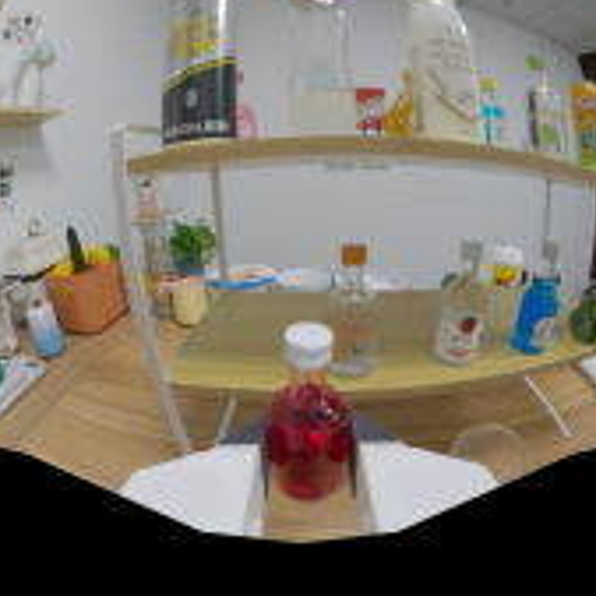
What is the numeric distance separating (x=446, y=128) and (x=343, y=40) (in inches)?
3.61

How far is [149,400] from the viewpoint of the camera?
1.384 ft

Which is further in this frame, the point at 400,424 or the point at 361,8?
the point at 361,8

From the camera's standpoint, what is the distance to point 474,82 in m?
0.140

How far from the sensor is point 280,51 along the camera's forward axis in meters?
1.543

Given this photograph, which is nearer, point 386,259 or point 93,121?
point 93,121

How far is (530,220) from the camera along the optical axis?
71.97 inches

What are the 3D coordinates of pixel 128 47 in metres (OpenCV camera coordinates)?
(-0.841, -1.186, 0.927)

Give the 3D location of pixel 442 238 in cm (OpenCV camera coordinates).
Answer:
(100.4, -39.8, 194.5)

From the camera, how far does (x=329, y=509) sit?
26.0cm

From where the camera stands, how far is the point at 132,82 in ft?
3.494

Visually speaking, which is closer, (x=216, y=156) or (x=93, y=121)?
(x=216, y=156)

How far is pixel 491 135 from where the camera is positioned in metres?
0.239

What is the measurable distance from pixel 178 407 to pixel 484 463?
0.397 metres

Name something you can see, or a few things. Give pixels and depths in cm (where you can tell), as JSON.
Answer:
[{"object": "small red bottle", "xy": [308, 439], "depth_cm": 10.1}, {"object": "red label", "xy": [463, 315], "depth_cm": 20.7}, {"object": "small potted plant", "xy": [192, 245], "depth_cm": 134.0}, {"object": "yellow label", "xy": [192, 37], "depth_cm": 13.7}, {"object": "clear empty glass", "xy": [488, 449]}, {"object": "brown cap", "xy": [354, 255], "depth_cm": 20.5}]

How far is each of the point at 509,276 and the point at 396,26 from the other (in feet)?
6.489

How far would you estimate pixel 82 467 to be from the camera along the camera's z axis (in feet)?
0.891

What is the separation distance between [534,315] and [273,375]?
0.228m
